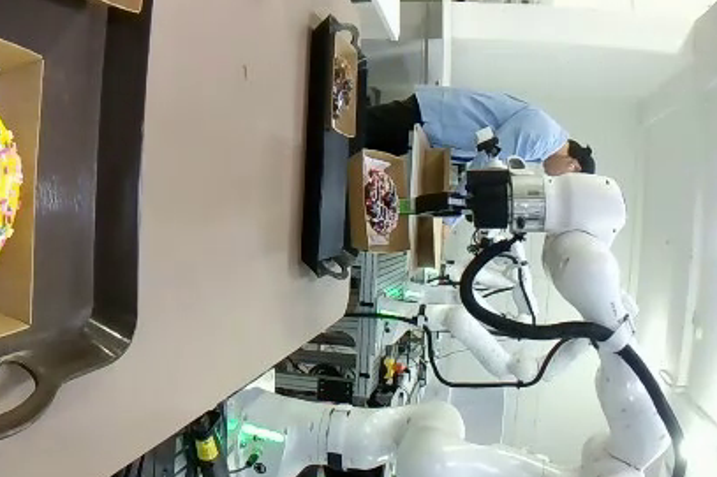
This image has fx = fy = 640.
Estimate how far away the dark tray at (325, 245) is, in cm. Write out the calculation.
True size ≈ 39.3 cm
Edges: (327, 274), (340, 23)
Size in pixels = √((340 - 327)² + (274 - 23)²) = 251 px
Depth = focal length · true size / size in pixels = 640 · 39.3 / 251 = 100.2 cm
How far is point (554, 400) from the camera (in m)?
4.405
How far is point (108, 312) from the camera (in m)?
0.436
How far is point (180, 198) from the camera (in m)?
0.556
